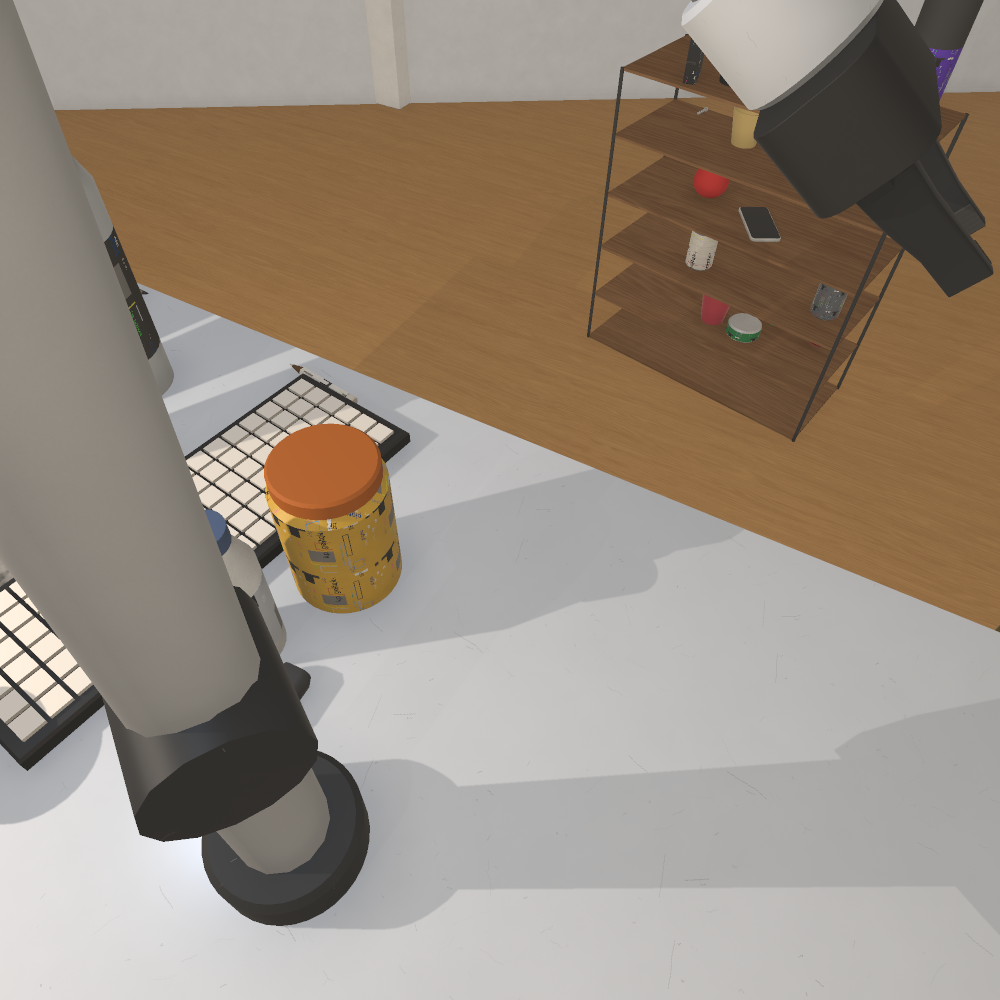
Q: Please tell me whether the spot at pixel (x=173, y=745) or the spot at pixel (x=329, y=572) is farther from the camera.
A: The spot at pixel (x=329, y=572).
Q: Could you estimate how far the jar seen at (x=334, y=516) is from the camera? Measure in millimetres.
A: 455 mm.
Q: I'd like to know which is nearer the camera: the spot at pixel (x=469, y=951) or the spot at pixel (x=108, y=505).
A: The spot at pixel (x=108, y=505).
